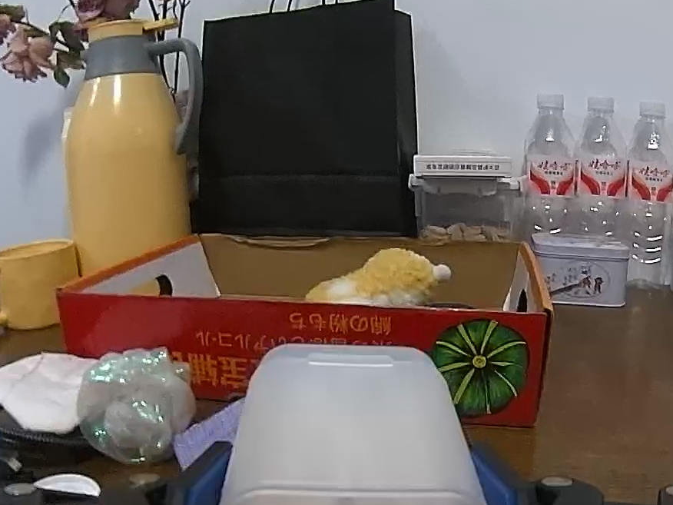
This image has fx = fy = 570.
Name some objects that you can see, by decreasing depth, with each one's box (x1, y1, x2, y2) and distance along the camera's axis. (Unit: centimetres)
1. clear plastic water bottle: [524, 94, 576, 235], 61.0 cm
2. clear plastic water bottle: [577, 98, 627, 238], 59.3 cm
3. yellow thermos jug: [64, 19, 202, 274], 53.3 cm
4. yellow plush toy: [306, 248, 451, 306], 40.1 cm
5. red cardboard box: [58, 234, 552, 426], 33.4 cm
6. crumpled clear plastic: [77, 348, 195, 464], 27.2 cm

